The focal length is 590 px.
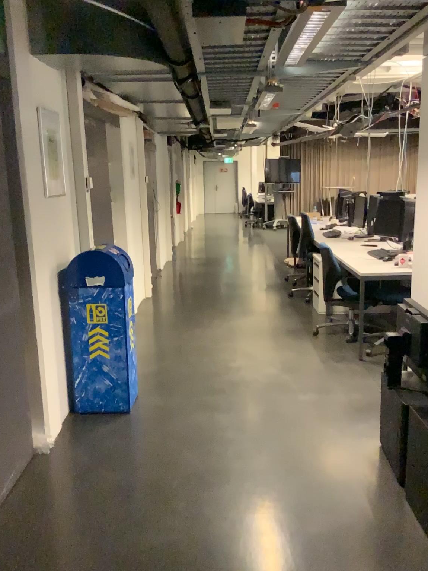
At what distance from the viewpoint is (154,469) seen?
312cm

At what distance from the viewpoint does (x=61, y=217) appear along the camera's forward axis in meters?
3.91

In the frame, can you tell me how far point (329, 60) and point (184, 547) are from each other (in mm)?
2675

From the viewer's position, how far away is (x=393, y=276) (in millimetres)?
4762

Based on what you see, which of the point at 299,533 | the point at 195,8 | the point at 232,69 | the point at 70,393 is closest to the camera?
the point at 195,8

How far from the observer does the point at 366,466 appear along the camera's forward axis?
10.1 feet

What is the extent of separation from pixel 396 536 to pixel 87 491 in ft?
4.81

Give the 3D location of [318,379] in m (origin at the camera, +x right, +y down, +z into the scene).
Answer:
(0.78, 0.70, 4.39)

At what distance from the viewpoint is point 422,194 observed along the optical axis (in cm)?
293

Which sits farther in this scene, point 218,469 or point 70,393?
point 70,393

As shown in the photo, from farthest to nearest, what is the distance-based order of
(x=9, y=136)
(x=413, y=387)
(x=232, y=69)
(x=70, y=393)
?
(x=70, y=393), (x=232, y=69), (x=9, y=136), (x=413, y=387)

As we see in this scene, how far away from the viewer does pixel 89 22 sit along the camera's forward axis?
3.39 m

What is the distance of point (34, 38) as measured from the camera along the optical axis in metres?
3.34

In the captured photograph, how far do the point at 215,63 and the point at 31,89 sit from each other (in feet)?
3.39

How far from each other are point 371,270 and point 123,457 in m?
2.70

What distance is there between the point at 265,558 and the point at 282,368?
237 cm

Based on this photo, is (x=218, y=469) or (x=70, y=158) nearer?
(x=218, y=469)

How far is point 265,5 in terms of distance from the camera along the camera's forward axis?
6.77ft

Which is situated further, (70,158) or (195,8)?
(70,158)

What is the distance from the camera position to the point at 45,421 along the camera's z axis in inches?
137

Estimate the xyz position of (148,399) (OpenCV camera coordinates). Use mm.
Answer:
(-457, 793, 4123)

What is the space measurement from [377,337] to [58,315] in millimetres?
2577

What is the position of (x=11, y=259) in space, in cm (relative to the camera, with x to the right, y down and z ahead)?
(-104, -13, 305)
